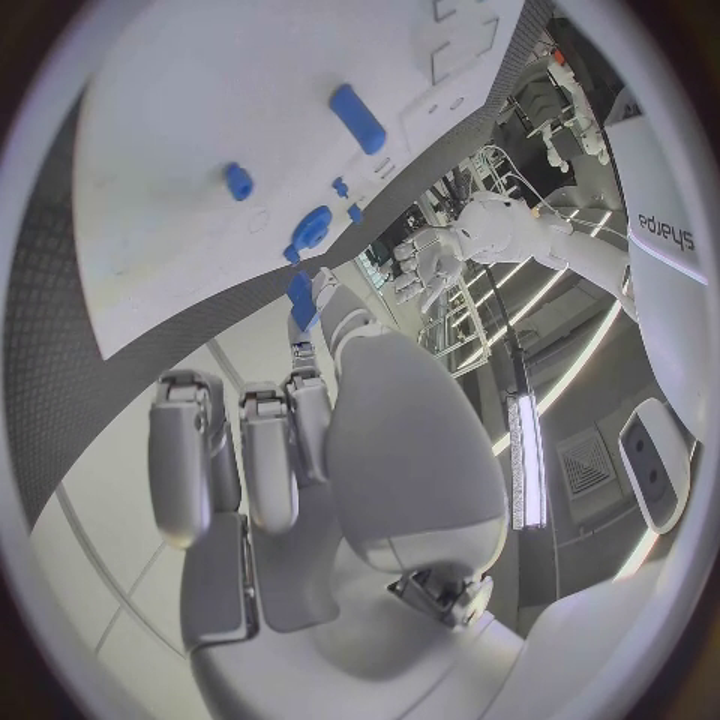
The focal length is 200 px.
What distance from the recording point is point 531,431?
1.694 feet

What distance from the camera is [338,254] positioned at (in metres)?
0.531

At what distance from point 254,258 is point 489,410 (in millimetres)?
3233

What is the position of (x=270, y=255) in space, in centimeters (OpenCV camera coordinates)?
(-10.9, -10.9, 24.0)

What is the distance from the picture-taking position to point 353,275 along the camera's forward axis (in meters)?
1.399

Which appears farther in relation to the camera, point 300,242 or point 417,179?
point 417,179

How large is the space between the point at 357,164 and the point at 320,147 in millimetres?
79

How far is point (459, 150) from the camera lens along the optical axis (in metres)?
0.366

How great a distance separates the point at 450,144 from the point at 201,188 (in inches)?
18.26

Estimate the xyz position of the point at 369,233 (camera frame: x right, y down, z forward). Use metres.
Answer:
(0.047, -0.309, 0.572)

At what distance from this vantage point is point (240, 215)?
130mm

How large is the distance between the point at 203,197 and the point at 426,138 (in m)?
0.295

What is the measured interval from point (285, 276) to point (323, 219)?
160mm

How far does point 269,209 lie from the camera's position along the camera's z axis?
0.503 feet

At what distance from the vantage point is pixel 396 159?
22.8 centimetres

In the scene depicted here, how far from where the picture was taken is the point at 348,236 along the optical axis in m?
0.450

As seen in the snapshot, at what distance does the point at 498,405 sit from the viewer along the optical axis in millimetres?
2469

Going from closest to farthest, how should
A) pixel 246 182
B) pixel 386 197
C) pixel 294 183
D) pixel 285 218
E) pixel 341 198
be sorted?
1. pixel 246 182
2. pixel 294 183
3. pixel 285 218
4. pixel 341 198
5. pixel 386 197

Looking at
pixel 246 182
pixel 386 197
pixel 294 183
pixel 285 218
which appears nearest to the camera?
pixel 246 182

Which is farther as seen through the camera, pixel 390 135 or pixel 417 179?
pixel 417 179

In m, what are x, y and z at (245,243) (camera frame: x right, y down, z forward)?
(-0.107, -0.092, 0.170)

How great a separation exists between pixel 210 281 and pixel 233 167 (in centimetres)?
12.5

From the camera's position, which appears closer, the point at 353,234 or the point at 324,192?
the point at 324,192
